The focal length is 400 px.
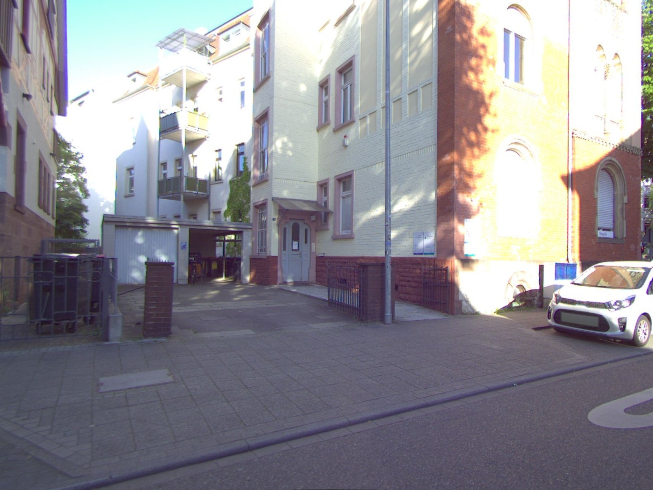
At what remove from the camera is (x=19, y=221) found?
10643 millimetres

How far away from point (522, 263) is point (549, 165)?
321cm

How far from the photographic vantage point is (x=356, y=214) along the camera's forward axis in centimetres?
1385

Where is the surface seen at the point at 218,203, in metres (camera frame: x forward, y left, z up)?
(26.35, 7.07, 2.58)

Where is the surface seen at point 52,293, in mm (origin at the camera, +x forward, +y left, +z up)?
(6578, 4429, -760)

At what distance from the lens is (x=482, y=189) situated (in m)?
10.7

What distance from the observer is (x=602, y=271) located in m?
9.10

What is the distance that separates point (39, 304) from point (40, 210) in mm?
9656

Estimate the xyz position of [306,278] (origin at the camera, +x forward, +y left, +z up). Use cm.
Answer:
(1640, 80, -130)

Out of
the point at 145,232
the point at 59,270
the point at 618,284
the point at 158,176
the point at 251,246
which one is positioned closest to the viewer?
the point at 59,270

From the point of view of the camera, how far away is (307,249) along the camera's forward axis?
54.7ft

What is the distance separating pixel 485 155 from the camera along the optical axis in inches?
423

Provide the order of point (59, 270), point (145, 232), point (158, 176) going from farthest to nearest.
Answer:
point (158, 176) > point (145, 232) > point (59, 270)

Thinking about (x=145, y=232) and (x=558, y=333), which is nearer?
(x=558, y=333)

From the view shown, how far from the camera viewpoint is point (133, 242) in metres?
15.5

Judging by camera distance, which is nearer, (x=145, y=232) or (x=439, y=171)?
(x=439, y=171)

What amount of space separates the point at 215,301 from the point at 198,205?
745 inches

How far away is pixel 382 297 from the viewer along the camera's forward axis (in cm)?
882

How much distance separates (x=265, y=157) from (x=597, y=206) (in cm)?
1219

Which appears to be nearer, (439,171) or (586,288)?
(586,288)

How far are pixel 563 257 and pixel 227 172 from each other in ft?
65.1

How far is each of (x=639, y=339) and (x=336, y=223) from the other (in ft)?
32.7

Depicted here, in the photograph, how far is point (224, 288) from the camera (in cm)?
1271
